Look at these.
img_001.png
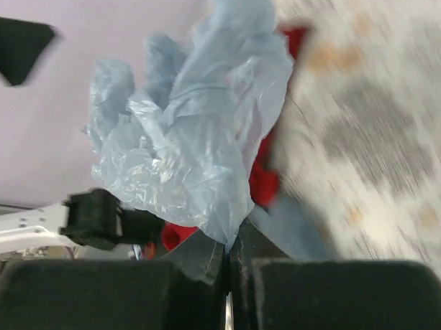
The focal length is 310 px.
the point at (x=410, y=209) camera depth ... 24.3 cm
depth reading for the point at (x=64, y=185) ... 79.2 cm
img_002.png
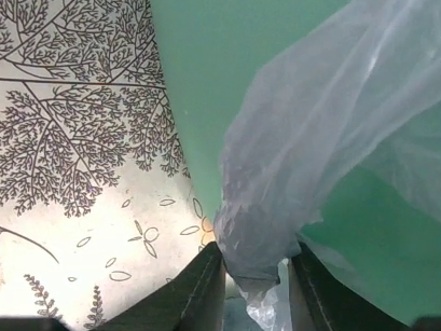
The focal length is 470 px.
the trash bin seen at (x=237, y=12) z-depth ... 13.2 cm
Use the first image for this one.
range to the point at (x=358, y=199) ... 28.0 cm
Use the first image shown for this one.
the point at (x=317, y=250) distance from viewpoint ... 27.5 cm
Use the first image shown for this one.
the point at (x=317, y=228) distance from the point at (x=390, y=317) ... 29.2 cm
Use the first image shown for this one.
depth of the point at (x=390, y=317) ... 2.9 cm
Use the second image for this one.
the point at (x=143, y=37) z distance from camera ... 17.7 cm
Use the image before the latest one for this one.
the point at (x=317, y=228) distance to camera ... 30.6 cm
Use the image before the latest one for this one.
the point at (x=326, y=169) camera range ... 31.5 cm
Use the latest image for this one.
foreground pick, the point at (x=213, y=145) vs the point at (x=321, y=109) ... the point at (x=321, y=109)
